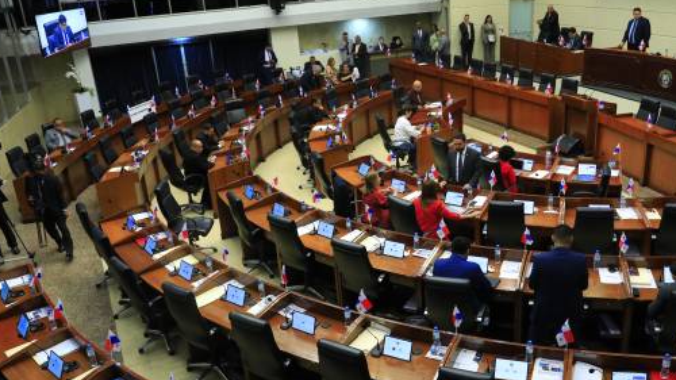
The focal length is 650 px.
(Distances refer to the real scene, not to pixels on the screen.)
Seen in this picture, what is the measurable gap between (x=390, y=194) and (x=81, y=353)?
13.7 ft

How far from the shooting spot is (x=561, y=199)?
7505mm

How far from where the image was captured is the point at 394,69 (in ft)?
57.8

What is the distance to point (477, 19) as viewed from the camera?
2005 cm

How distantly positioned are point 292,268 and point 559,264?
358cm

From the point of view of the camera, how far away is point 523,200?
25.0 feet

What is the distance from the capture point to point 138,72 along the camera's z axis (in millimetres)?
19914

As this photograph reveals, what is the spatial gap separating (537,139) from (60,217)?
8712 mm

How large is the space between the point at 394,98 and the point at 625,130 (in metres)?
5.87

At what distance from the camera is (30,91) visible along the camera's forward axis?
1672cm

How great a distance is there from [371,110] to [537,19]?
29.2 feet

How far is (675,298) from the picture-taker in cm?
498

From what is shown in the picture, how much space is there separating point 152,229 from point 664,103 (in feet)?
33.3

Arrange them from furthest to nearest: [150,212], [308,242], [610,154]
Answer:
[610,154] → [150,212] → [308,242]

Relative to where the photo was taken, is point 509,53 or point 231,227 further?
point 509,53

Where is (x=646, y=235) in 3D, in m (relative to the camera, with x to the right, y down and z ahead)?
(3.38, 0.50, 6.82)

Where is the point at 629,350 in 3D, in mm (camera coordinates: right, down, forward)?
(2738, 1512, 5829)

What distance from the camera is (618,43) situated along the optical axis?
1734 centimetres

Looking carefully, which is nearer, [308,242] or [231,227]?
[308,242]

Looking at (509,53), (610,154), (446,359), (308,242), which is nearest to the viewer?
(446,359)

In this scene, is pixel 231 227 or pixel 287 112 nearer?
pixel 231 227

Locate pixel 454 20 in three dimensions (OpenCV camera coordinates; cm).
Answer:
(363, -523, 2001)

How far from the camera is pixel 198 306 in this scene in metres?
6.12
